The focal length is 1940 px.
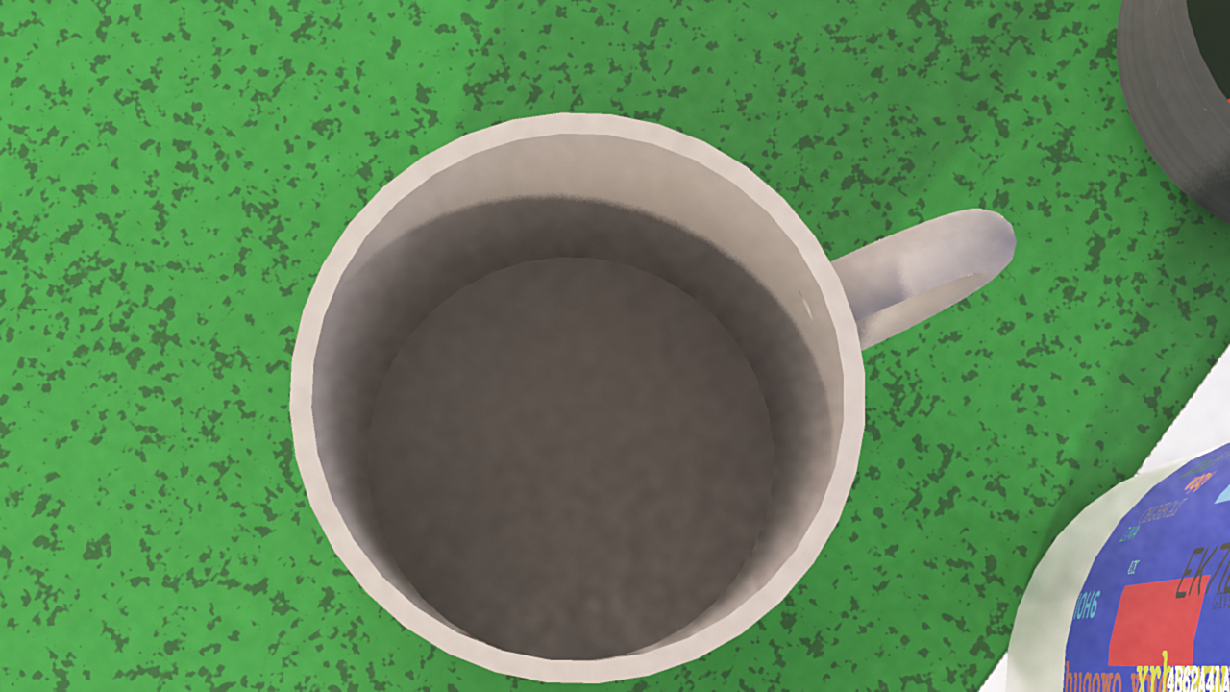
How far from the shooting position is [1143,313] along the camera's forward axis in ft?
1.20

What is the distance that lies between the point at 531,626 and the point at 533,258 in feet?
0.22

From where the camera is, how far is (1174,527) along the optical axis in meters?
0.28

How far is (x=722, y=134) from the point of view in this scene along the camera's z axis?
0.37 metres

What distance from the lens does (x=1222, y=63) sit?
324 millimetres

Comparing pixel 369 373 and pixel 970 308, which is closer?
pixel 369 373

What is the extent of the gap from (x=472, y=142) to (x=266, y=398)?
10.1 cm

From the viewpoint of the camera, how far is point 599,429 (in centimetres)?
35.4

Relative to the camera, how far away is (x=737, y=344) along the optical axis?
0.36 metres

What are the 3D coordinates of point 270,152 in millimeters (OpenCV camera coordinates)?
(-65, -36, 364)

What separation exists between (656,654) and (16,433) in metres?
0.15

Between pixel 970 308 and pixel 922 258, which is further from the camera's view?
pixel 970 308

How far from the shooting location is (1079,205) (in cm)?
36.8

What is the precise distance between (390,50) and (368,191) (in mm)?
28

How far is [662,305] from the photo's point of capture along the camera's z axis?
358mm

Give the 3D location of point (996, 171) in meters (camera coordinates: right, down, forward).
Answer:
(0.073, -0.033, 0.369)

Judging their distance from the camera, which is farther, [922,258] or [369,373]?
[369,373]

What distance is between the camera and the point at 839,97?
37.0cm

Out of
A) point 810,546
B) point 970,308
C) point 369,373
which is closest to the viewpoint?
point 810,546

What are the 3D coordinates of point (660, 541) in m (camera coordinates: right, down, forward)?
(0.008, 0.035, 0.351)

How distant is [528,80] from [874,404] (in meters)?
0.09

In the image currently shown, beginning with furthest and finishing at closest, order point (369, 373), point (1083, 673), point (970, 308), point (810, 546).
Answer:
point (970, 308), point (369, 373), point (1083, 673), point (810, 546)

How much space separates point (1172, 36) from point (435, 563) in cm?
16.0
